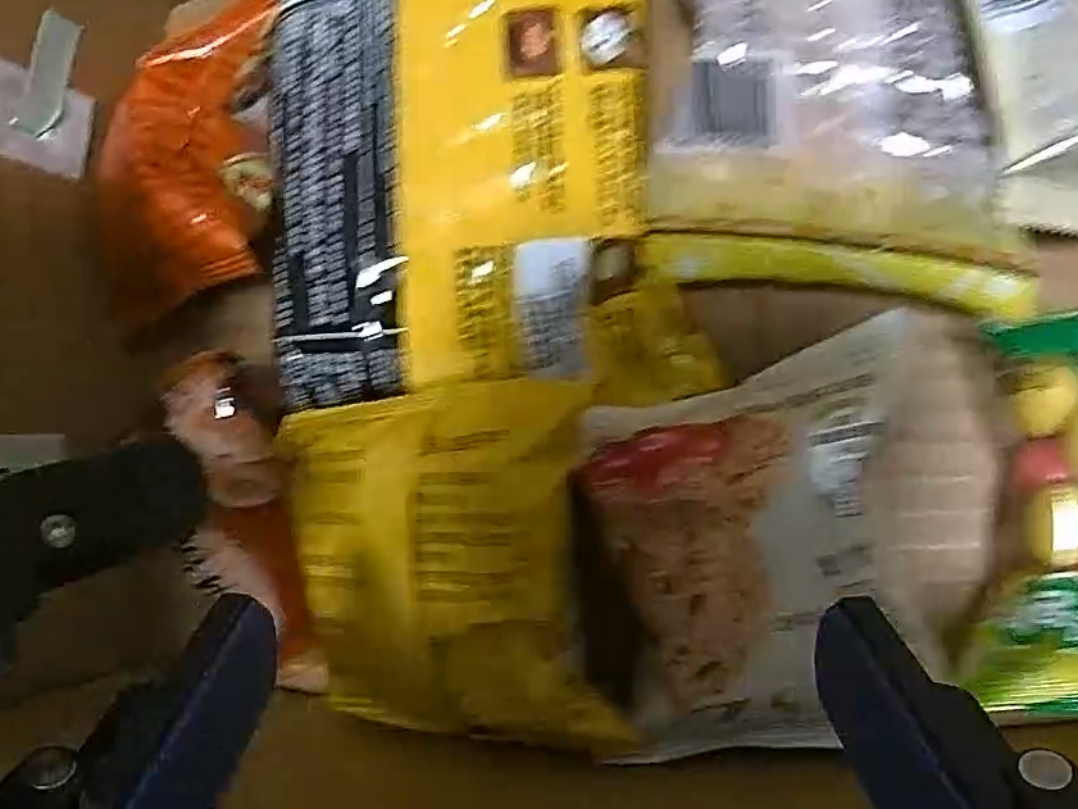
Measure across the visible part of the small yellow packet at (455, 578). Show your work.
Actual size ≈ 7.4 cm
Opposite edges: (432, 393), (475, 730)
Apparent size = sqrt((475 - 432)^2 + (730 - 393)^2) = 340 px
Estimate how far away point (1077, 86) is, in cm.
12.0
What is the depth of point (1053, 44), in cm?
12.3
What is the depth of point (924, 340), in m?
0.17
